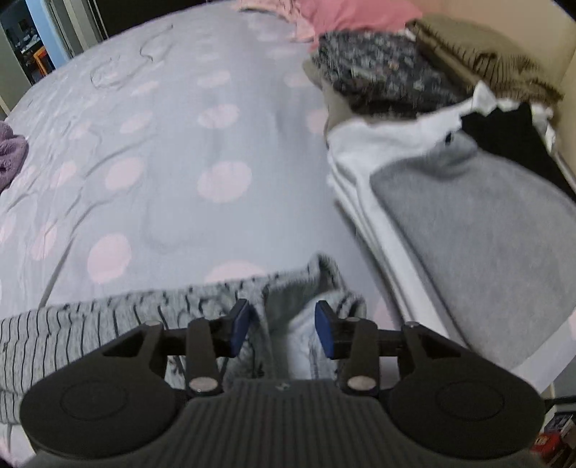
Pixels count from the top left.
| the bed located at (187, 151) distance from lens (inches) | 14.5 |
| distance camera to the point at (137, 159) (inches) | 14.6 |
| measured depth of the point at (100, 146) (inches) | 15.7 |
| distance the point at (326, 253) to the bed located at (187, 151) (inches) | 10.0 |
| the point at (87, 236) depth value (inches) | 12.2 |
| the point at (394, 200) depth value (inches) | 7.3 |
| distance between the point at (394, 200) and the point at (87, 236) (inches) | 15.1 |
